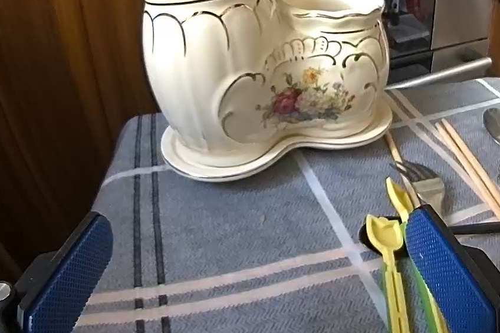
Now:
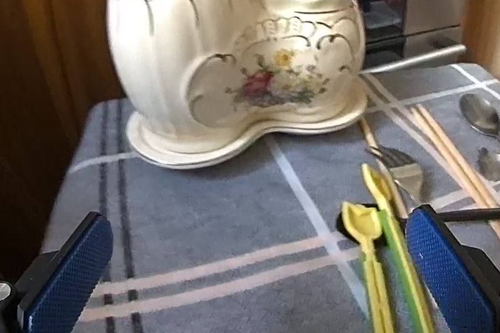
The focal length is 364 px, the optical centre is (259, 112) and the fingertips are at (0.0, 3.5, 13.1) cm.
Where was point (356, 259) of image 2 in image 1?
[378, 269]
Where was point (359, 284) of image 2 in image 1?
[380, 293]
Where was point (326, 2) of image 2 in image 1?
[351, 22]
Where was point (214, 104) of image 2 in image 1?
[245, 120]
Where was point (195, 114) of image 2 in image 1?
[226, 130]
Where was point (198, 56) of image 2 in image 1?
[229, 75]
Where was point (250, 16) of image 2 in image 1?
[278, 36]
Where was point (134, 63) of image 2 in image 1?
[168, 82]
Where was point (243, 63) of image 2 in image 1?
[272, 81]
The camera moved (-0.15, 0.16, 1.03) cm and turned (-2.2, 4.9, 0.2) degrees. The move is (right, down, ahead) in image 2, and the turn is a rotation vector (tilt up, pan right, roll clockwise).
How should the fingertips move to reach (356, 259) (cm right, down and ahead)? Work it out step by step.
In image 1: (378, 269)
Lens distortion: too large to triangulate
Estimated depth ≈ 18.7 cm
Right of the camera ≈ 5.5 cm
Down from the camera ≈ 8.2 cm
Offset = (right, down, depth) - fingertips = (5.5, 8.2, 18.7) - (0.0, 3.5, 13.1) = (5.5, 4.7, 5.6) cm
If I closed now, would that point be between the fingertips? no
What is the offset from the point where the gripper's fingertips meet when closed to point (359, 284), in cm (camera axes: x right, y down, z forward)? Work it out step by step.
In image 1: (380, 293)
Lens distortion: too large to triangulate
Estimated depth ≈ 17.3 cm
Right of the camera ≈ 5.4 cm
Down from the camera ≈ 9.2 cm
Offset = (right, down, depth) - fingertips = (5.4, 9.2, 17.3) - (0.0, 3.5, 13.1) = (5.4, 5.7, 4.2) cm
If I closed now, would that point be between the fingertips? no
